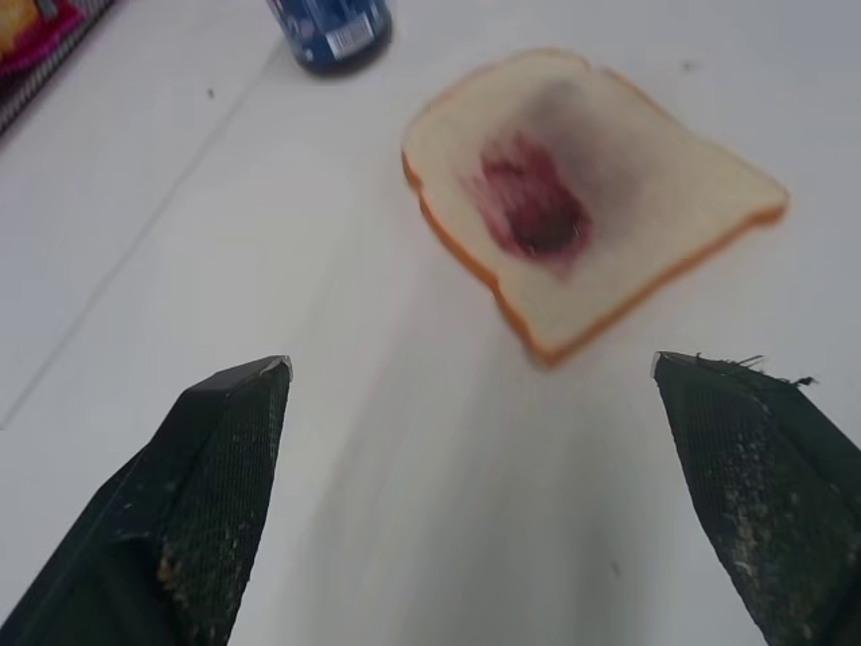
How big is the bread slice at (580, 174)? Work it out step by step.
Actual size: about 10.1 cm
Edges: (456, 255), (670, 117)
Apparent size = sqrt((670 - 456)^2 + (255 - 117)^2) = 255 px
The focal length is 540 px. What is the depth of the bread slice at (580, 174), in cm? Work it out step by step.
Depth = focal length * actual size / apparent size = 540 * 10.1 / 255 = 21.4 cm
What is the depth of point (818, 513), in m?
0.06
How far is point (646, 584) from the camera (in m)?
0.15
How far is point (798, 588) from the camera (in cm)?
6.5
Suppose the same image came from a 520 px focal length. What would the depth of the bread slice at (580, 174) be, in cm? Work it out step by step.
Depth = focal length * actual size / apparent size = 520 * 10.1 / 255 = 20.6 cm
